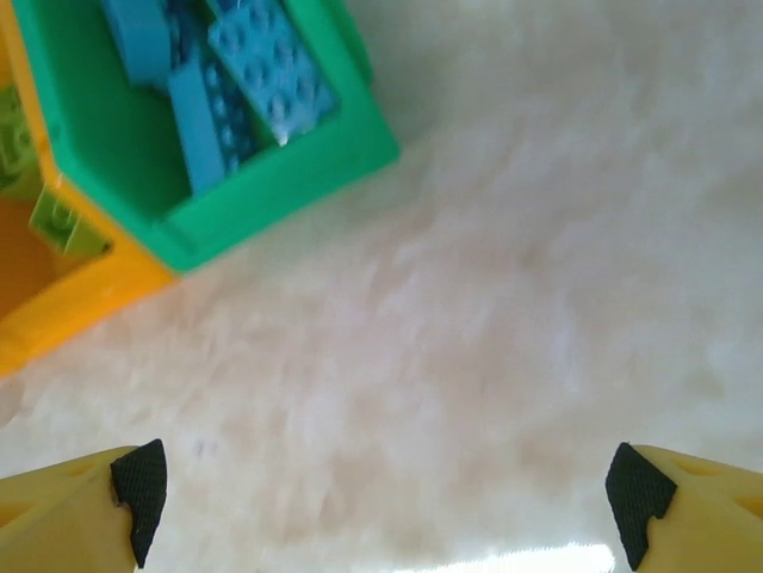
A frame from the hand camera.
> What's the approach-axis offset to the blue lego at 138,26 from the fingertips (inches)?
6.6 inches.
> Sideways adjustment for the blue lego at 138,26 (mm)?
Left 108 millimetres.
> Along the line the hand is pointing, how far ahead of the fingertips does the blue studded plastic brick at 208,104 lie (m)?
0.165 metres.
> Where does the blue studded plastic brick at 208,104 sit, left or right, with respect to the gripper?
Left.
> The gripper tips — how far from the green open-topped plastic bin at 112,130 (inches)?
7.7 inches.
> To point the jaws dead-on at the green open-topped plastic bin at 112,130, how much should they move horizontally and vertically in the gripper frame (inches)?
Left 4.7 inches and up 1.9 inches.
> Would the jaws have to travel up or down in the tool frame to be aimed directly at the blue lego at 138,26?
Up.
